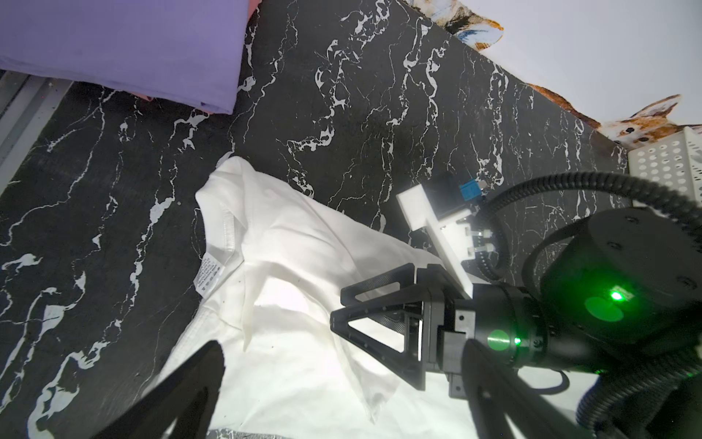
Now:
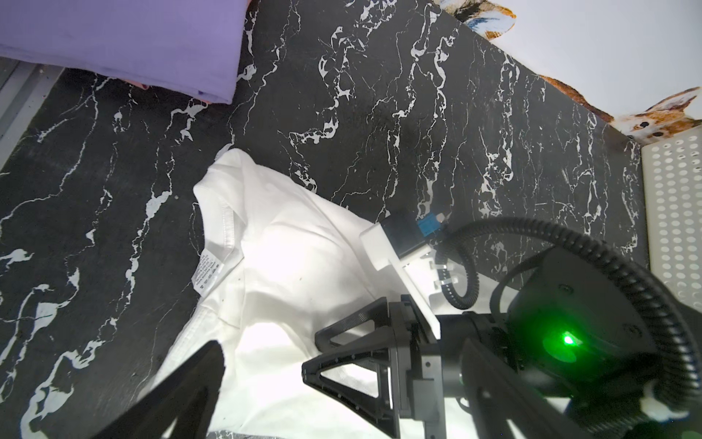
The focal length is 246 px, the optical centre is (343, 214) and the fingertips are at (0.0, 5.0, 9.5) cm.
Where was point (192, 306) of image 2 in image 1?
[194, 307]
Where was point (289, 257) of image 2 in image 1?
[287, 260]
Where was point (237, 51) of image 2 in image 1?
[238, 63]
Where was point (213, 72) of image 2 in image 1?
[214, 83]
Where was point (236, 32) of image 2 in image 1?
[237, 45]
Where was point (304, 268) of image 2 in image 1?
[302, 270]
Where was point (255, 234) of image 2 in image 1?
[255, 237]
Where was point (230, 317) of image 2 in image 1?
[230, 318]
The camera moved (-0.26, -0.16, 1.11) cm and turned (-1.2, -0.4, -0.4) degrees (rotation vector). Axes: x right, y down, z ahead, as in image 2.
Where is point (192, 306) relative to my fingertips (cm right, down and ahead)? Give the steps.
Match in image 1: (194, 307)
Lens distortion: small
Without the rotation = (194, 307) rotated by (1.2, 0.4, 0.4) degrees = (197, 300)
Disparity in y = 300 - 306 = -6 px, too small to triangulate
Depth by eye ≈ 22.8 cm
Right of the camera ≈ -14.0 cm
Down from the camera ≈ 8.0 cm
Offset = (right, down, depth) - fingertips = (-14.0, 8.0, 22.8) - (0.0, 5.0, 9.5) = (-14.0, 3.0, 13.3) cm
Between the fingers? no
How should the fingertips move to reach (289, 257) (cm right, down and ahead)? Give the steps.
Match in image 1: (287, 260)
Lens distortion: small
Without the rotation = (287, 260) rotated by (1.2, 0.4, 0.4) degrees = (289, 254)
Disparity in y = 254 - 257 = -3 px, too small to triangulate
Depth by eye ≈ 24.5 cm
Right of the camera ≈ -5.4 cm
Down from the camera ≈ 4.0 cm
Offset = (right, down, depth) - fingertips = (-5.4, 4.0, 24.5) - (0.0, 5.0, 9.5) = (-5.4, -1.0, 15.0) cm
Between the fingers? no
